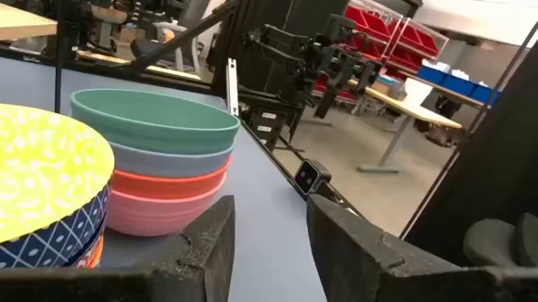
Compute the lateral displacement of the pink bowl located at (141, 217) from the center of the fingertips.
a. right by 3.9 inches
b. left by 3.9 inches
Answer: b
Compute the lateral displacement of the yellow patterned bowl located at (30, 158) from the center of the fingertips.
a. right by 5.6 inches
b. left by 5.6 inches
Answer: b
Along the viewing direction, how far away is the yellow patterned bowl located at (30, 158)?
a. 1.9 inches
b. 4.6 inches
c. 7.3 inches
d. 2.9 inches
Answer: c
camera to the pink bowl located at (141, 217) distance pls
a. 37.5 inches
b. 10.3 inches
c. 19.7 inches
d. 71.7 inches
Answer: b
